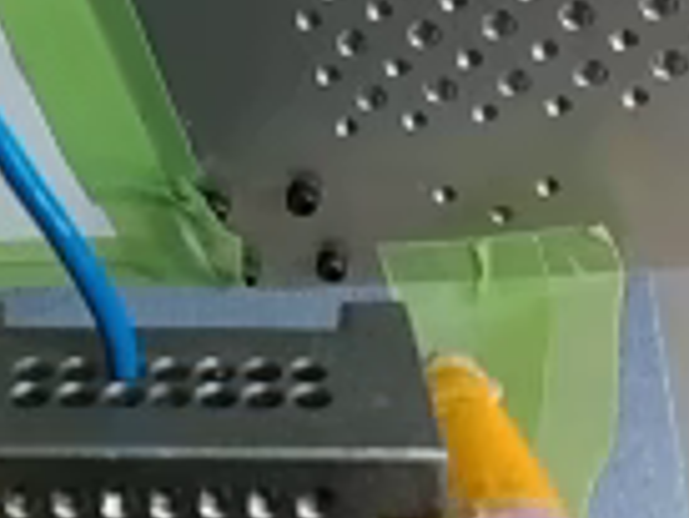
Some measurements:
Operator: Distance between the surface at (248, 133) and the surface at (334, 264) please
Answer in m.
Robot: approx. 0.057 m
Operator: How far do you reckon the surface at (404, 32) is from the surface at (440, 57) in m?
Robot: approx. 0.013 m
Operator: Camera-to-surface at (435, 178) range in m?
Robot: approx. 0.453 m
Operator: What depth would a depth sensor at the camera report for the surface at (455, 299) in m?
Robot: approx. 0.492 m
